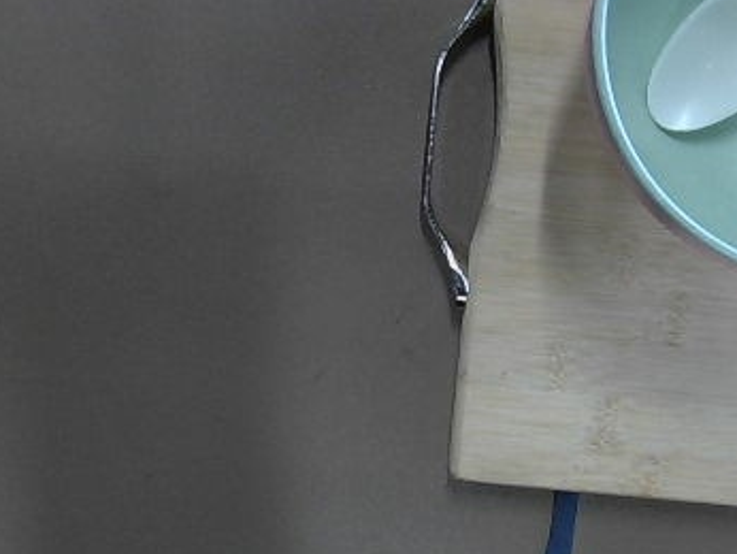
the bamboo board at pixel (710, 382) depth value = 33.3 cm
